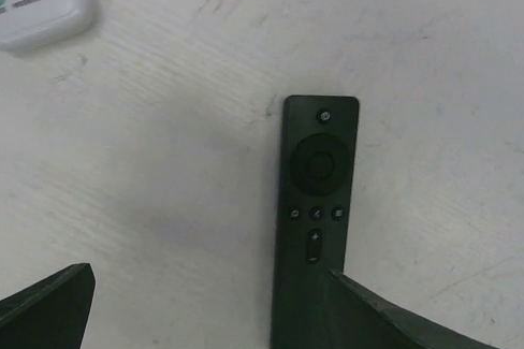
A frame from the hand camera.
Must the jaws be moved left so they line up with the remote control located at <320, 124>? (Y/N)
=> N
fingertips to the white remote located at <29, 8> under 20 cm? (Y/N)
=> Y
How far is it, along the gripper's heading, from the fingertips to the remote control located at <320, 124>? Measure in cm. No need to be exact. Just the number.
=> 9
